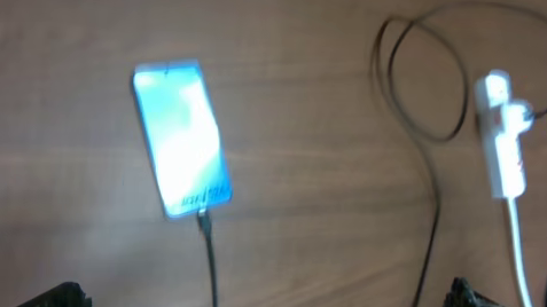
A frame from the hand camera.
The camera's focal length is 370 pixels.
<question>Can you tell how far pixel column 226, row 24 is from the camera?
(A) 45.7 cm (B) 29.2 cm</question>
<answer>(A)</answer>
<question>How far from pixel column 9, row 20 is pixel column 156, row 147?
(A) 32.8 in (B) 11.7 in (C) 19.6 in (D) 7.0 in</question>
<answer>(D)</answer>
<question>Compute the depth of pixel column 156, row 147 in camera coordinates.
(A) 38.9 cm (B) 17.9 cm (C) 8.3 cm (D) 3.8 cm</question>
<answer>(A)</answer>
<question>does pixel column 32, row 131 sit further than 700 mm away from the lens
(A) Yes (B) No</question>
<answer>(B)</answer>
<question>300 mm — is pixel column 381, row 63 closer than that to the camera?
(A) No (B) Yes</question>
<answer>(A)</answer>
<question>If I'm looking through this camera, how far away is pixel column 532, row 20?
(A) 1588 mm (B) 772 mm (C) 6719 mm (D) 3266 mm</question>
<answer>(B)</answer>
